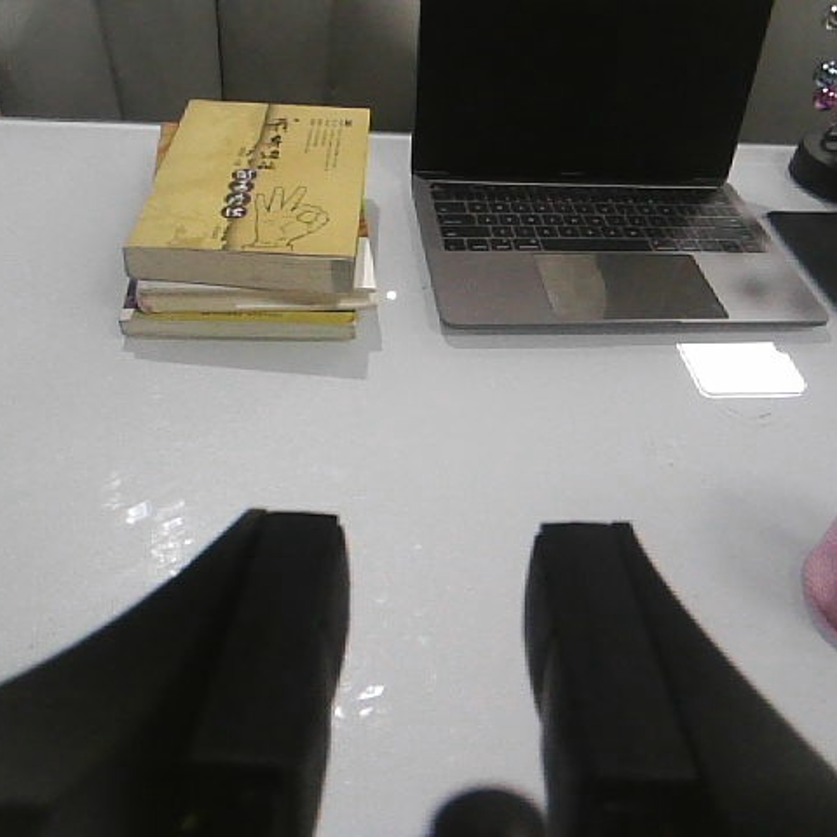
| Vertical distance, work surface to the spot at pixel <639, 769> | 313 millimetres |
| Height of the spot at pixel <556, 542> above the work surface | 295 millimetres |
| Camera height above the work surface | 382 millimetres |
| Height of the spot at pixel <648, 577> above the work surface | 299 millimetres |
